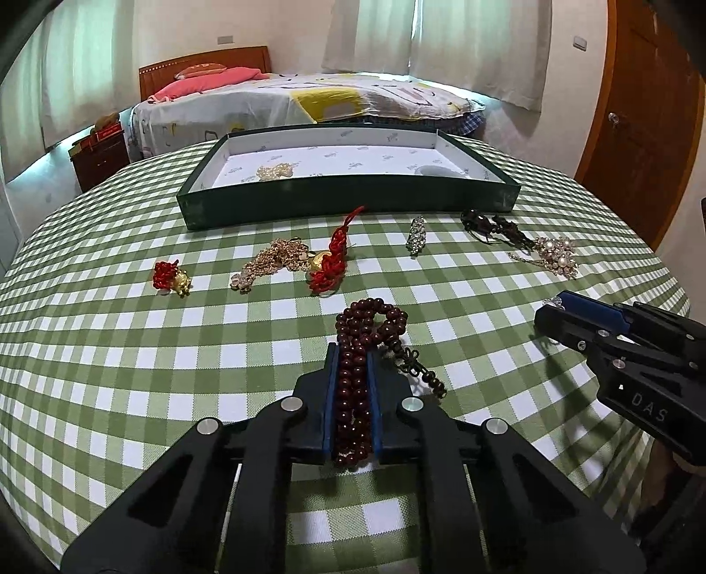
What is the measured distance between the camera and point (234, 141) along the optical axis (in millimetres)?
327

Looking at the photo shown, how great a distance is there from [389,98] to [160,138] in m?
1.18

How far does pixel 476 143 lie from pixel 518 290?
56.5 centimetres

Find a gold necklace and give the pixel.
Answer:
(269,261)

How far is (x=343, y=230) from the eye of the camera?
0.18 m

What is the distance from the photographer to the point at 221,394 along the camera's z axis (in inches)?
4.42

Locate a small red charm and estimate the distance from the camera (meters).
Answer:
[170,275], 0.156 meters

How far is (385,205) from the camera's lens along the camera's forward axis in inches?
8.97

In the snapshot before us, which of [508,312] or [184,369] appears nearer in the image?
[184,369]

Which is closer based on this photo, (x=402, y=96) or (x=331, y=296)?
(x=331, y=296)

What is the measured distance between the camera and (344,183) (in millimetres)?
205

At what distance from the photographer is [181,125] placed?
0.80 m

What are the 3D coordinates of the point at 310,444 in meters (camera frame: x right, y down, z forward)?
(-0.012, 0.043, 0.064)

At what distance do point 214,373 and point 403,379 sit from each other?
0.09 meters

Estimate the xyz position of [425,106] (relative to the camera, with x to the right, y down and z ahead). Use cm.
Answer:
(28.8, -71.5, 89.5)

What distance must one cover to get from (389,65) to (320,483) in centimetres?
209.7

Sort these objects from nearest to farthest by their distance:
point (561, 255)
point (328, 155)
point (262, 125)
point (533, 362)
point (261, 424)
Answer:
point (261, 424)
point (533, 362)
point (561, 255)
point (328, 155)
point (262, 125)

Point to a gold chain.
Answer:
[276,171]

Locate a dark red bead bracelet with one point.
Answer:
[353, 379]

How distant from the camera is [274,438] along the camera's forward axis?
61 mm

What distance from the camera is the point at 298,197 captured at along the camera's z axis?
206 millimetres

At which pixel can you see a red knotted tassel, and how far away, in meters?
(331,261), 0.167 meters

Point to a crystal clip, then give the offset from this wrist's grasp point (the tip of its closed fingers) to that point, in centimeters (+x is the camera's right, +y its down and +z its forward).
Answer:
(416, 233), offset (4.8, -7.4, 7.3)
